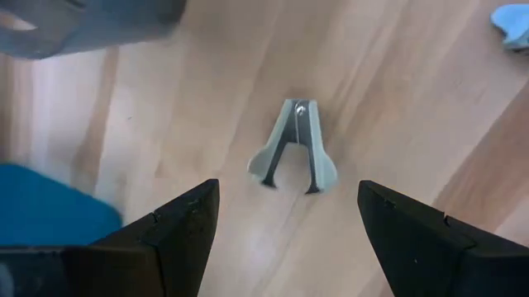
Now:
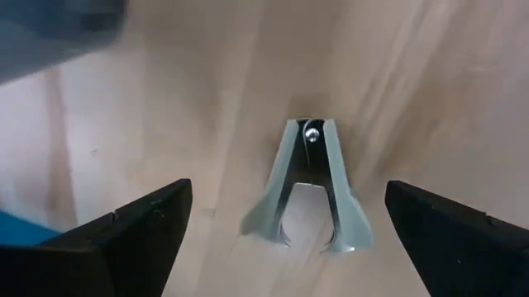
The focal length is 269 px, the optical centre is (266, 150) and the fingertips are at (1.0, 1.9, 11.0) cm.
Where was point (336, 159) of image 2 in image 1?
[316, 127]
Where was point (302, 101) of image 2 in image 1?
[295, 88]
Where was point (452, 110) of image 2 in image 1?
[391, 104]
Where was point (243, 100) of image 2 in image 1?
[254, 84]
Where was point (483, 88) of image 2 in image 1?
[409, 91]
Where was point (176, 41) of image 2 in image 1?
[214, 39]
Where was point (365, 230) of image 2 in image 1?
[333, 176]
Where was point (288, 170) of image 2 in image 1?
[283, 134]
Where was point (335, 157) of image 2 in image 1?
[315, 126]
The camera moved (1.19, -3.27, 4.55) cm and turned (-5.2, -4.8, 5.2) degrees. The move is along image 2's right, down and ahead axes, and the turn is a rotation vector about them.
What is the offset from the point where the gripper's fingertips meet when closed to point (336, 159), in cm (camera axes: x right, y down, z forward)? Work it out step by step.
Match in image 1: (316, 127)
Lens distortion: small
Corrected for the turn = (316, 127) rotated by (5.2, 4.8, -5.2) degrees = (337, 96)
Shift in y = 96 − 159 = -63 px
Pixels from centre = 96 − 150 = -54 px
Depth = (focal length × move down − pixels from centre × move ahead) / shift = (269 × (-3.27) − (-54) × 4.55) / (-63) = (-879.63 − (-245.7)) / (-63) = -633.93 / (-63) = 10.1 cm
Right of the camera = (x − centre x) × depth / focal length = (336 − 266) × 10.1 / 269 = 2.6 cm
Down from the camera = (y − centre y) × depth / focal length = (159 − 150) × 10.1 / 269 = 0.3 cm
From the fingertips = (right, down, depth) − fingertips = (2.6, 0.3, 10.1) − (1.0, 1.9, 11.0) = (1.6, -1.6, -0.9) cm
Between the fingers? maybe
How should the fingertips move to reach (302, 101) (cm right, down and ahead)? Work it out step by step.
Match in image 1: (295, 88)
Lens distortion: small
Corrected for the turn = (295, 88) rotated by (5.2, 4.8, -5.2) degrees = (312, 57)
Shift in y = 57 − 101 = -44 px
Pixels from centre = 57 − 150 = -93 px
Depth = (focal length × move down − pixels from centre × move ahead) / shift = (269 × (-3.27) − (-93) × 4.55) / (-44) = (-879.63 − (-423.15)) / (-44) = -456.48 / (-44) = 10.4 cm
Right of the camera = (x − centre x) × depth / focal length = (302 − 266) × 10.4 / 269 = 1.4 cm
Down from the camera = (y − centre y) × depth / focal length = (101 − 150) × 10.4 / 269 = -1.9 cm
From the fingertips = (right, down, depth) − fingertips = (1.4, -1.9, 10.4) − (1.0, 1.9, 11.0) = (0.4, -3.8, -0.6) cm
Between the fingers? no
